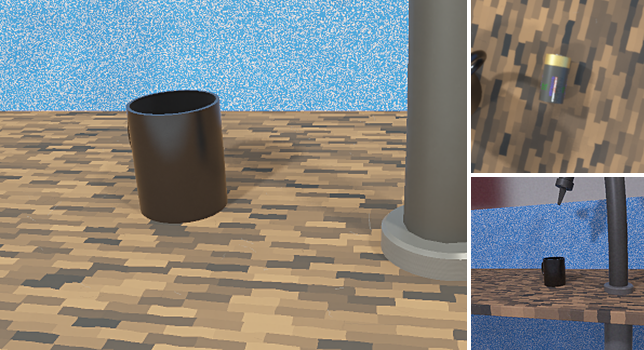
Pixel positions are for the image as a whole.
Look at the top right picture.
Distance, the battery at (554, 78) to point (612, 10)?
around 0.124 m
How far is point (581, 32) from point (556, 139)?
around 0.151 m
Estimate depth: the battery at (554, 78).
around 0.400 m
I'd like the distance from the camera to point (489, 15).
around 0.431 m
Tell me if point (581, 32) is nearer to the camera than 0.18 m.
no
